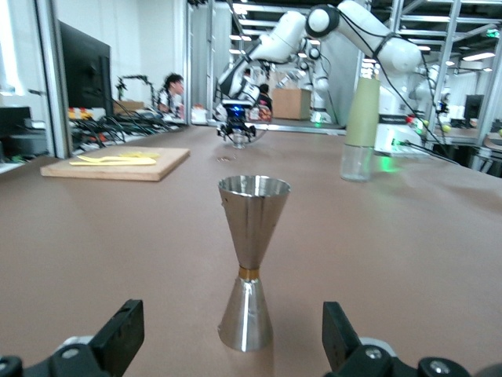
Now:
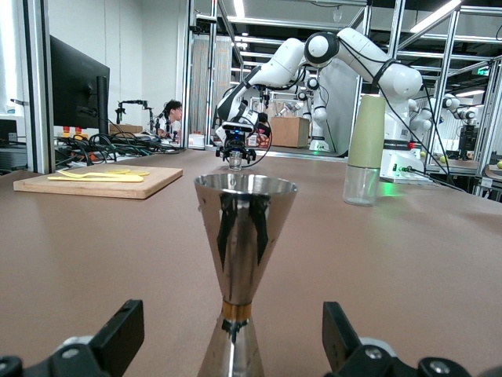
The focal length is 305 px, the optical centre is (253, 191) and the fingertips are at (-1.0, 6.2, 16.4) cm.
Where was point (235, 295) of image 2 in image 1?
[248, 262]
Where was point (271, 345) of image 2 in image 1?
[275, 298]
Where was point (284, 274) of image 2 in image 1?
[285, 246]
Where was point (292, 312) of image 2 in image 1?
[292, 276]
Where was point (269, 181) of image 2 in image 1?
[270, 181]
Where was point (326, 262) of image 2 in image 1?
[323, 236]
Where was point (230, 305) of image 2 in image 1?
[244, 269]
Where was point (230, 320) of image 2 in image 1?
[245, 279]
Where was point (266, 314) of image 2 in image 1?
[271, 276]
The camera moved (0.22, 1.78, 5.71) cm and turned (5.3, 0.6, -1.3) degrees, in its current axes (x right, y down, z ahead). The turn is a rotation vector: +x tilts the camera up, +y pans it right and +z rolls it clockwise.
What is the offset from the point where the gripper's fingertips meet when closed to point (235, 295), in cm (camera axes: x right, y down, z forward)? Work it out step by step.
Same point in image 1: (248, 262)
Lens distortion: small
With the camera's turn undone = (248, 262) rotated by (-5.3, -0.6, 1.3) degrees = (243, 292)
Disparity in x = 243 − 235 = 8 px, too small to triangulate
Depth ≈ 14.3 cm
Right of the camera = (x − centre x) × depth ÷ focal length = (235 − 253) × 14.3 ÷ 305 = -0.8 cm
Down from the camera = (y − centre y) × depth ÷ focal length = (295 − 191) × 14.3 ÷ 305 = 4.9 cm
Offset = (right, down, depth) − fingertips = (-0.8, 4.9, 14.3) − (-1.0, 6.2, 16.4) = (0.2, -1.3, -2.1) cm
Is that point where the fingertips would close? maybe
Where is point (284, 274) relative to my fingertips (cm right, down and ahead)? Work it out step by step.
Same point in image 1: (285, 246)
Lens distortion: small
With the camera's turn undone = (285, 246) rotated by (-5.3, -0.6, 1.3) degrees = (281, 276)
Disparity in x = 281 − 284 = -3 px, too small to triangulate
Depth ≈ 30.6 cm
Right of the camera = (x − centre x) × depth ÷ focal length = (284 − 253) × 30.6 ÷ 305 = 3.1 cm
Down from the camera = (y − centre y) × depth ÷ focal length = (274 − 191) × 30.6 ÷ 305 = 8.3 cm
Offset = (right, down, depth) − fingertips = (3.1, 8.3, 30.6) − (-1.0, 6.2, 16.4) = (4.1, 2.1, 14.2) cm
Is that point where the fingertips would close? no
